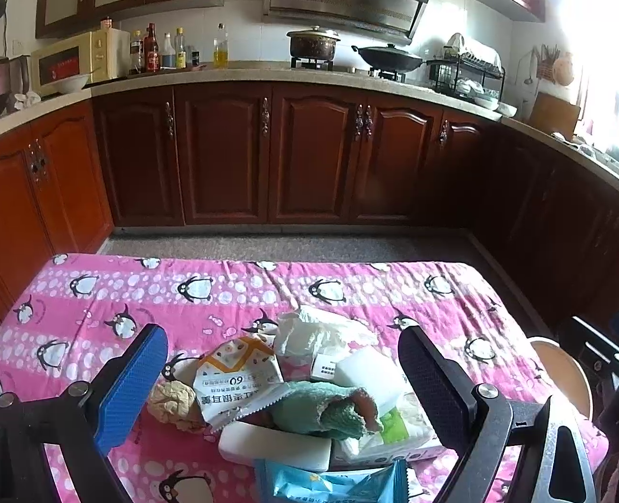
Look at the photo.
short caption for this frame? Gripper arms over a cluttered kitchen table
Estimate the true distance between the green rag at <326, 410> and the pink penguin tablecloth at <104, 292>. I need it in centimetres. 36.3 centimeters
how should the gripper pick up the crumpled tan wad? Close gently around its sides so it doesn't get crushed or torn.
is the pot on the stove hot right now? Can't tell its temperature from a photo.
